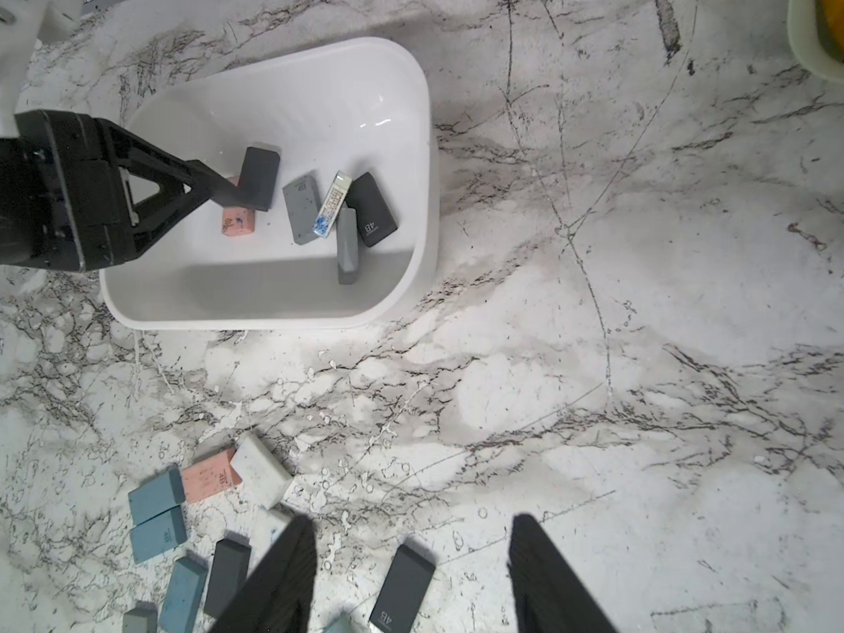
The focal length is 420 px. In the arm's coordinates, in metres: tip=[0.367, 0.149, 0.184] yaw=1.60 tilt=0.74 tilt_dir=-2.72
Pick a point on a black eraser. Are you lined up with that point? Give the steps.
Black eraser: pixel (407, 578)
Going straight down, the gripper lands at: (510, 457)
Offset right in the picture ≈ -0.064 m
Offset up in the picture ≈ -0.068 m
Picture right, in the arm's axes = (cos(yaw), sin(yaw)) = (cos(1.60), sin(1.60)) = (-0.029, 1.000)
Picture up, in the arm's axes = (-sin(yaw), cos(yaw)) = (-1.000, -0.029)
Move = offset right * picture right + offset up * picture up = -0.064 * (-0.029, 1.000) + (-0.068) * (-1.000, -0.029) = (0.070, -0.062) m
New position = tip + move = (0.367, 0.149) + (0.070, -0.062) = (0.437, 0.087) m
Length of the move = sqrt(0.070^2 + (-0.062)^2) = 0.094 m
Lined up (within 0.02 m)? 0.094 >= 0.02, so no
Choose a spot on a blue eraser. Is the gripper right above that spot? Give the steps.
Blue eraser: pixel (182, 602)
Going straight down, the gripper lands at: (510, 457)
Offset right in the picture ≈ -0.237 m
Offset up in the picture ≈ -0.104 m
Picture right, in the arm's axes = (cos(yaw), sin(yaw)) = (cos(1.60), sin(1.60)) = (-0.029, 1.000)
Picture up, in the arm's axes = (-sin(yaw), cos(yaw)) = (-1.000, -0.029)
Move = offset right * picture right + offset up * picture up = -0.237 * (-0.029, 1.000) + (-0.104) * (-1.000, -0.029) = (0.111, -0.234) m
New position = tip + move = (0.367, 0.149) + (0.111, -0.234) = (0.478, -0.085) m
Length of the move = sqrt(0.111^2 + (-0.234)^2) = 0.259 m
Lined up (within 0.02 m)? 0.259 >= 0.02, so no
